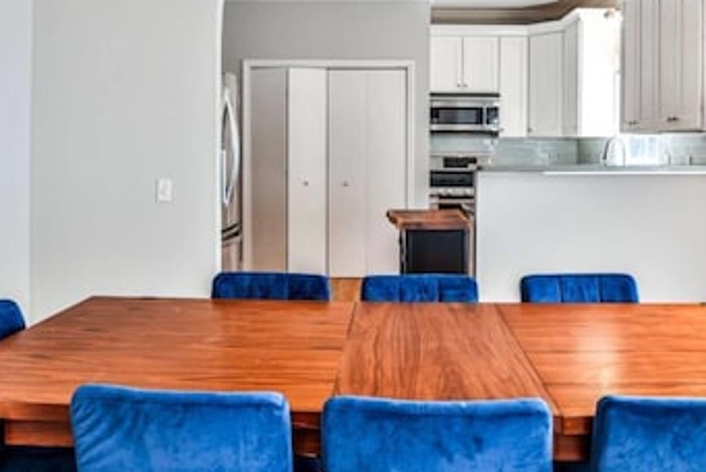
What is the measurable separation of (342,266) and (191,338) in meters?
4.60

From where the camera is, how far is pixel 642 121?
4.45 meters

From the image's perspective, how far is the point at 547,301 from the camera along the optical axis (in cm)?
253

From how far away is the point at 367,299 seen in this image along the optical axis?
2.51m

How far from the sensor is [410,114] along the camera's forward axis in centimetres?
623

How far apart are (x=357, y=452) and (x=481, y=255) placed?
231 cm

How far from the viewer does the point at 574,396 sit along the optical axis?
1492mm

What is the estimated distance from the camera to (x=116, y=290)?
12.0 feet

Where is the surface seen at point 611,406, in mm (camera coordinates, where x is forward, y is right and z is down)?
(1327, 466, 303)

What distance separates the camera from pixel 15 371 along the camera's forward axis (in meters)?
1.69

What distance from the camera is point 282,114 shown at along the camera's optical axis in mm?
6306

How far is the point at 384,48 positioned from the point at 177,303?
424 cm

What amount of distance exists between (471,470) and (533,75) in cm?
580

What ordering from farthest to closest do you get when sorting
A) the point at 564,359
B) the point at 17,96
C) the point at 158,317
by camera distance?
1. the point at 17,96
2. the point at 158,317
3. the point at 564,359

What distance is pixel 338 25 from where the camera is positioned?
6106mm

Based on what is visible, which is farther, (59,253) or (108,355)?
(59,253)

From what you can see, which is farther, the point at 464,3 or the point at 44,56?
the point at 464,3

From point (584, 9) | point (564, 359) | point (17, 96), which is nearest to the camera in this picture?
point (564, 359)

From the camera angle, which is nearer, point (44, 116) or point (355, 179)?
point (44, 116)

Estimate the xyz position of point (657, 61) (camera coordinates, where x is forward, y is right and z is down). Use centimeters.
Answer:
(413, 179, -103)

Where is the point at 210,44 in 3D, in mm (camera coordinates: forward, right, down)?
(3478, -694, -935)

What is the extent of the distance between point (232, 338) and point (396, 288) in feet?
2.40

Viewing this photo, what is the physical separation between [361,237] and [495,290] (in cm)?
300
